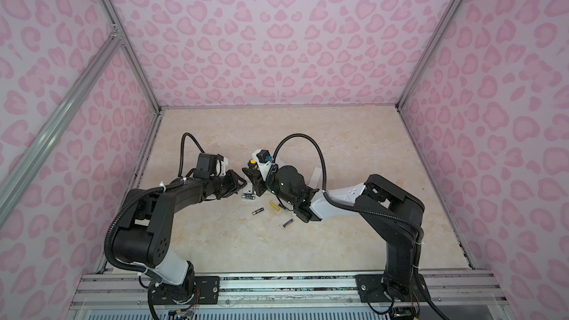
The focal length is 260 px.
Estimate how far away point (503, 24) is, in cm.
74.5
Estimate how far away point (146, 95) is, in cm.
116.9
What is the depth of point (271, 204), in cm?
91.7
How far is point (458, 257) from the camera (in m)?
0.814
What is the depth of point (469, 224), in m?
0.874
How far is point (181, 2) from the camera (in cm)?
89.4
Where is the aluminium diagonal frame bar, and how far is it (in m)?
(7, 192), 0.525 m
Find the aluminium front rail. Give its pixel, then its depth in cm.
(261, 292), 75.9 cm
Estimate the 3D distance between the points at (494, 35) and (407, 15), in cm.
27.1
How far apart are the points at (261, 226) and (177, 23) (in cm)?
79.0
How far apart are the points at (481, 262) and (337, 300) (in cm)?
50.2
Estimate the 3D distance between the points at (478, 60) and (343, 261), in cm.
78.0
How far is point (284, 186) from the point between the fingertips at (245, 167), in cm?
20.2
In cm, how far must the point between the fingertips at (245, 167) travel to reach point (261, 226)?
21.3
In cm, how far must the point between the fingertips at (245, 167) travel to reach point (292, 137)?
21.6
